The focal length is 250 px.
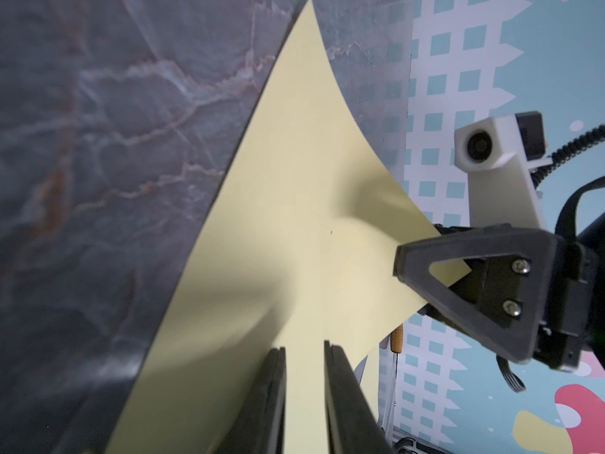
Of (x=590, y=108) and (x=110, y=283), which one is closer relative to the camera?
(x=110, y=283)

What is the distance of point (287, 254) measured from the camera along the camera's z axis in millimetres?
98

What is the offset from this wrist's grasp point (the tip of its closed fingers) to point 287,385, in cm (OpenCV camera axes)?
(-0.5, 1.5, 1.4)

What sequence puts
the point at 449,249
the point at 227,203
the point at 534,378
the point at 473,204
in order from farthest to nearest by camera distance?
the point at 534,378 > the point at 473,204 > the point at 449,249 > the point at 227,203

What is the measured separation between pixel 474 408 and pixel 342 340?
70.7 centimetres

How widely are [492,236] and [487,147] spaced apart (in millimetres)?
83

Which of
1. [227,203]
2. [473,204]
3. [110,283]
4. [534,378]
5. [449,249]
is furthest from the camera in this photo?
[534,378]

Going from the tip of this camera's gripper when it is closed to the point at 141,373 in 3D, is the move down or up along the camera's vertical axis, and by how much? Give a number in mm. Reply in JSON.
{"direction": "up", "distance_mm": 21}

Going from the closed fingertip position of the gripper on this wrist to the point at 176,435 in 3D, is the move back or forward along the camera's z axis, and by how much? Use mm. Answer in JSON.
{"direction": "back", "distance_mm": 37}

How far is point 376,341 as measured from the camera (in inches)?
6.41

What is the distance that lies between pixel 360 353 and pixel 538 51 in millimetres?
518

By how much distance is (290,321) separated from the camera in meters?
0.105

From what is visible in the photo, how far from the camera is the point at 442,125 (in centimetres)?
47.6

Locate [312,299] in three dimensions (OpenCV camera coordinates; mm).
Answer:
(5, 32, 122)

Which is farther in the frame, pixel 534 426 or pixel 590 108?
pixel 534 426

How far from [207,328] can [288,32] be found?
9.1cm

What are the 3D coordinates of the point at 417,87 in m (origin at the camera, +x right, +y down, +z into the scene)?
(0.216, -0.247, 0.474)

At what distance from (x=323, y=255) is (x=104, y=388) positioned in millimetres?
95

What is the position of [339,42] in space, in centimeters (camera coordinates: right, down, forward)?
(1.8, -8.7, 12.5)

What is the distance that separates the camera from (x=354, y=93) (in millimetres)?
152

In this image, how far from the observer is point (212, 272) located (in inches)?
2.56

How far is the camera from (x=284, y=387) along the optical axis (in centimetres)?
8.6

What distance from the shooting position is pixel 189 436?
6.3 centimetres

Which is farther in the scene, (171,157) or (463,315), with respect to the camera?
(463,315)

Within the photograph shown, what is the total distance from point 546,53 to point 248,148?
1.802ft

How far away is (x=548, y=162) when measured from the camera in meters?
0.178

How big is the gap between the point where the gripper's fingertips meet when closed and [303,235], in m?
0.046
